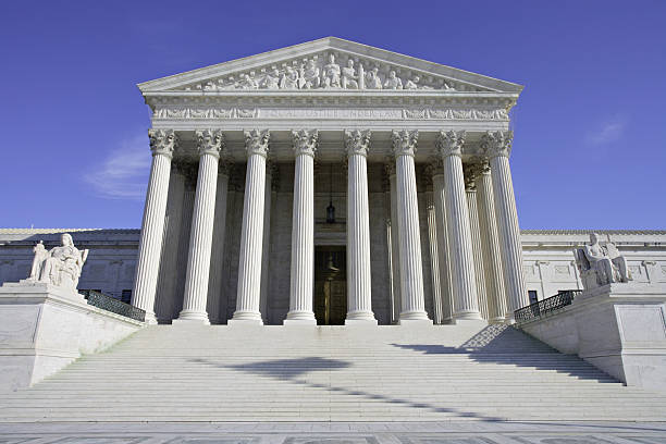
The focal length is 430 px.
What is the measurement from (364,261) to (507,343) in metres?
8.47

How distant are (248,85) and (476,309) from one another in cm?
1974

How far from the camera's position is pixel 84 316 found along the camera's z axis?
56.2 ft

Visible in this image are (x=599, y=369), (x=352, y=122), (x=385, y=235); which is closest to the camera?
(x=599, y=369)

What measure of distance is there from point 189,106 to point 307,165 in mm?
8672

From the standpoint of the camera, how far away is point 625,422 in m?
11.6

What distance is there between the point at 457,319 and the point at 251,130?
54.9 feet

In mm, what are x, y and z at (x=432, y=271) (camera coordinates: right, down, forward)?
(7003, 3482, 29906)

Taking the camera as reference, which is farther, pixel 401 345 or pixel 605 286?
pixel 401 345

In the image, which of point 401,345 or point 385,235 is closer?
point 401,345

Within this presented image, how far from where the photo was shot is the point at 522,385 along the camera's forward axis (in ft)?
46.4

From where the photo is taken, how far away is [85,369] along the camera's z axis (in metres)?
15.6

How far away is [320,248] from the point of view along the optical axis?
33031 millimetres

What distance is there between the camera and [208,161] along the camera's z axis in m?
26.5

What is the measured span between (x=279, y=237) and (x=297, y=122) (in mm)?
9331

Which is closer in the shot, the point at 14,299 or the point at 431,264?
the point at 14,299

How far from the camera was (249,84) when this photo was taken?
2786 cm

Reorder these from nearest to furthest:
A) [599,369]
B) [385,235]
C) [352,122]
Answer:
[599,369], [352,122], [385,235]

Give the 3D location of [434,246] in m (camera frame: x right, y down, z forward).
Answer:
(7.34, 1.77, 30.69)

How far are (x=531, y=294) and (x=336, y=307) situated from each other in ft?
50.4

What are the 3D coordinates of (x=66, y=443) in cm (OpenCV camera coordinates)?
(-522, 435, 834)

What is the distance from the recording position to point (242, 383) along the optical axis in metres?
14.3

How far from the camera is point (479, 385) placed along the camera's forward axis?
1405 cm
